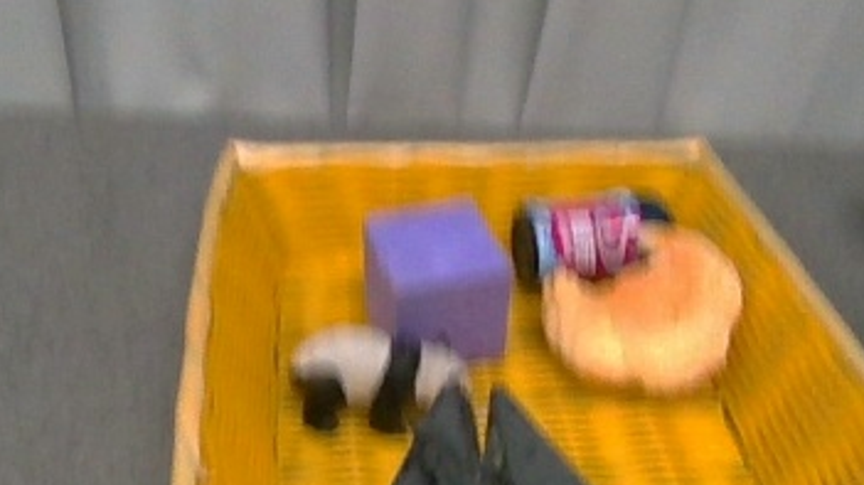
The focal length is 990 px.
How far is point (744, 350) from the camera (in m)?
0.473
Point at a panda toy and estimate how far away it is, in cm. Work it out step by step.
Position in the image: (355, 365)
Edges: (376, 429), (380, 330)
Span in pixels = √((380 − 376)² + (429 − 330)²) = 99 px
Actual span ≈ 4.5 cm
Depth = focal length × actual span / span in pixels = 990 × 4.5 / 99 = 45.0 cm
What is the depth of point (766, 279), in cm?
47.7
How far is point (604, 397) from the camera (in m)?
0.476
